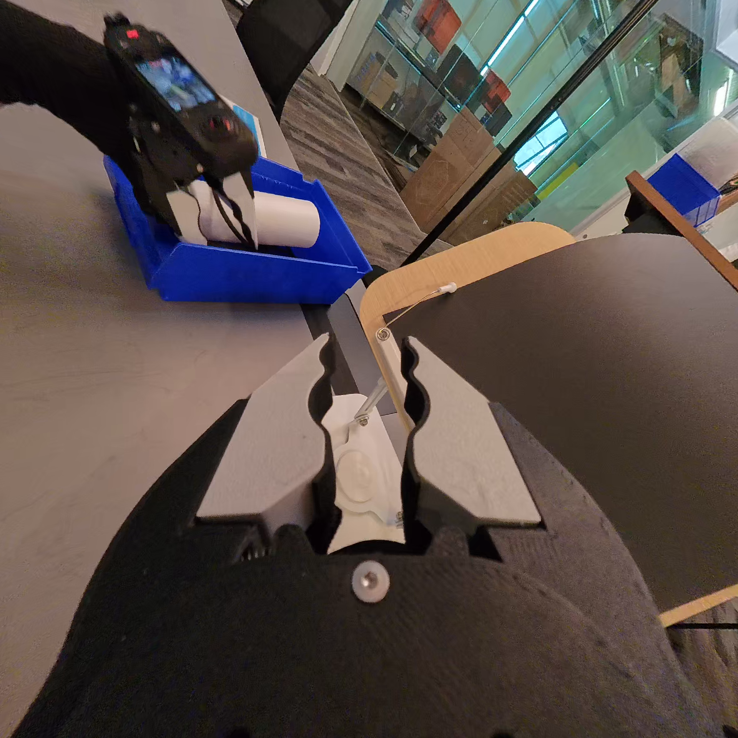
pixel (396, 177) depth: 365cm
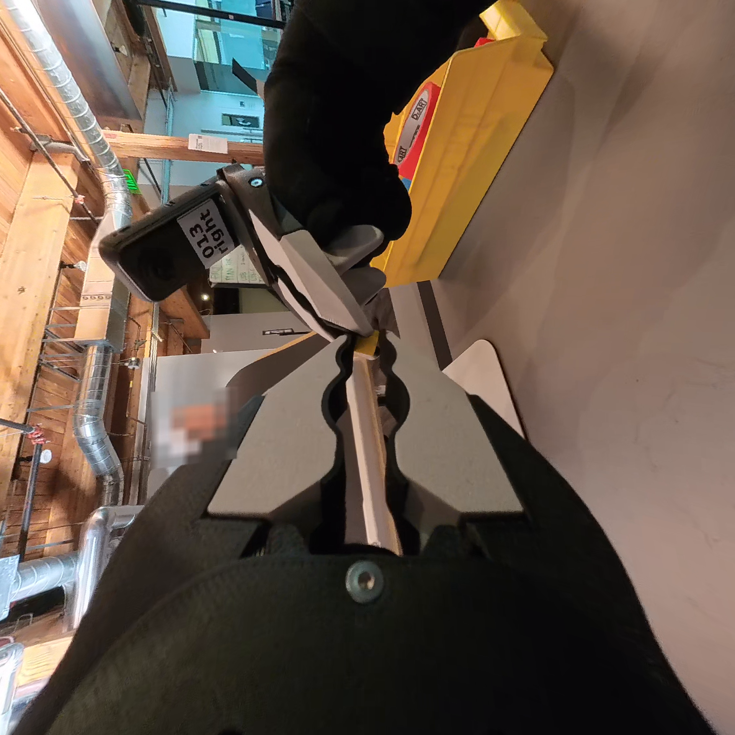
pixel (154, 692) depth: 4cm
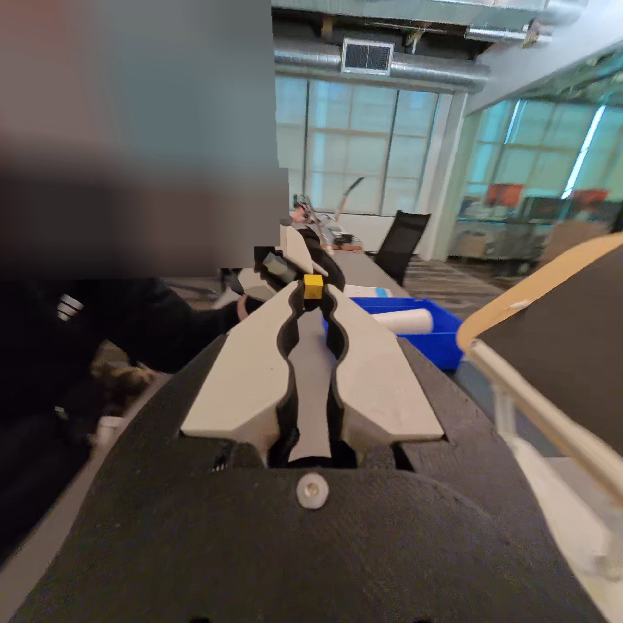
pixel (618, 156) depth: 404cm
